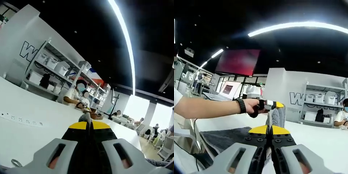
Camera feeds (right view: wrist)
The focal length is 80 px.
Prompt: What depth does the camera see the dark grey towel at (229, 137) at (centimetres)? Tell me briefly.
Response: 26 centimetres.

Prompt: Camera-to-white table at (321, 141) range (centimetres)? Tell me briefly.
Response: 30 centimetres.

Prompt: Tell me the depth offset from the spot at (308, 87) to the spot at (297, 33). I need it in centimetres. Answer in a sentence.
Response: That's about -63 centimetres.

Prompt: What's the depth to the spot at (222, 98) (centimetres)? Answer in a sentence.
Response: It's roughly 74 centimetres from the lens.

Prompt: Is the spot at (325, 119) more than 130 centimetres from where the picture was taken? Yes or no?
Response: Yes.

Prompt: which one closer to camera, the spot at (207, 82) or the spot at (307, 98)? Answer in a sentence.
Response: The spot at (307, 98) is closer to the camera.

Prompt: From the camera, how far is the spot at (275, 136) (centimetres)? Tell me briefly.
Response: Roughly 7 centimetres.

